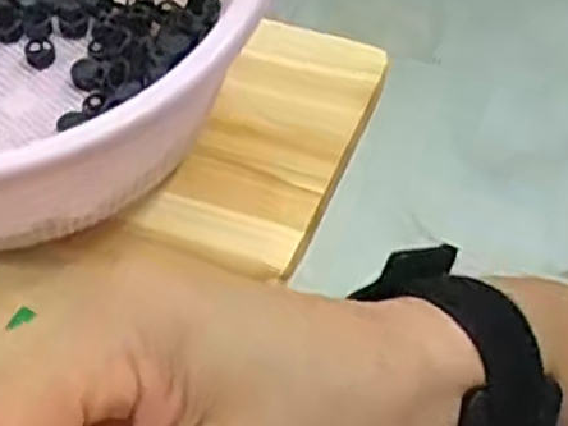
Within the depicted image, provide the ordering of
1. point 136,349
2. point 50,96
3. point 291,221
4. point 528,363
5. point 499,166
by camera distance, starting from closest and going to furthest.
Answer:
point 136,349 < point 528,363 < point 291,221 < point 50,96 < point 499,166

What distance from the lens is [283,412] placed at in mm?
210

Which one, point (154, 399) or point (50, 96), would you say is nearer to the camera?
point (154, 399)

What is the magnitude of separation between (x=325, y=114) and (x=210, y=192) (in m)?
0.080

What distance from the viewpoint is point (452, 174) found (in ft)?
4.554

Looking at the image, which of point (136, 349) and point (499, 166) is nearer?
point (136, 349)

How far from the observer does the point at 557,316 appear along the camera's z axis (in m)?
0.281

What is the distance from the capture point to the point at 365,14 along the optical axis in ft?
6.873

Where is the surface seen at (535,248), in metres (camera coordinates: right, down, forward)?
(0.368, 0.050, 1.423)

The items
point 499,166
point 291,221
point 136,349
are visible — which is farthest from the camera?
point 499,166

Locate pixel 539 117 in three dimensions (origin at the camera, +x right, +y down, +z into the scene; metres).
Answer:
(0.438, -0.167, 1.645)

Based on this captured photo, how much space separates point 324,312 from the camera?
0.753ft

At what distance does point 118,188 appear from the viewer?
16.89 inches

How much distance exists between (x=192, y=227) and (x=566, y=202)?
1060mm

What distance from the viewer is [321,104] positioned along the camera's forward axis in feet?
1.671

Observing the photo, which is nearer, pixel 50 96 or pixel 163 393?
pixel 163 393

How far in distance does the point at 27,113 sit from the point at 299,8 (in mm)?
1559

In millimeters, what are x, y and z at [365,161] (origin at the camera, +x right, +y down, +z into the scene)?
(117, -75, 1373)

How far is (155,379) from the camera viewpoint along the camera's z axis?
204 mm

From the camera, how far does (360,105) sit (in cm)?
50.8

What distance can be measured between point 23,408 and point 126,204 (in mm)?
249

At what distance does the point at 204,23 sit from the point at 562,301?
0.267 meters

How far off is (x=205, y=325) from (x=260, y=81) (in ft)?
1.064
